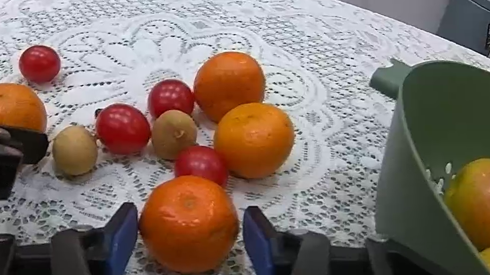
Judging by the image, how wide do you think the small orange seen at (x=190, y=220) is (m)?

0.038 m

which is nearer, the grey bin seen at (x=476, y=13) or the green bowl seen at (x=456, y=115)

the green bowl

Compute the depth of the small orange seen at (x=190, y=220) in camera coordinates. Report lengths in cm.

13.7 cm

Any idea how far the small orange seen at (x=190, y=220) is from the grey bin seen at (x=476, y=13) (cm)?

144.0 cm

